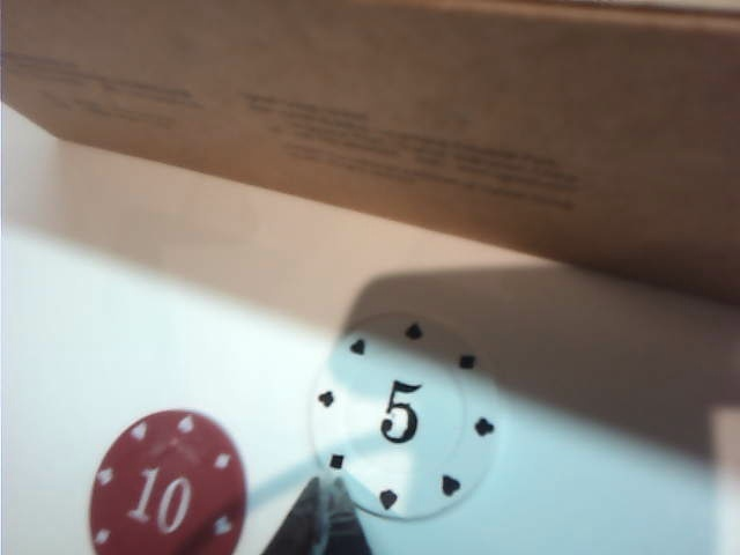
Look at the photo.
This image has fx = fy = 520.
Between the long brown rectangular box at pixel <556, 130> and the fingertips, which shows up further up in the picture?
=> the long brown rectangular box at pixel <556, 130>
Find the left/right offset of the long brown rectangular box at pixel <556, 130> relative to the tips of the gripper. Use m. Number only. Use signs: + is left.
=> -0.030
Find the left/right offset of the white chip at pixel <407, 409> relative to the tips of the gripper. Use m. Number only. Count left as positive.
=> -0.015
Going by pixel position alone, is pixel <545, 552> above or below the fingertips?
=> below
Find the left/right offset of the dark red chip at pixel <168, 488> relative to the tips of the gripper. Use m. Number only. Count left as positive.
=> 0.037
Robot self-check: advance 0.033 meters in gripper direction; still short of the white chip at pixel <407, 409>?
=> no
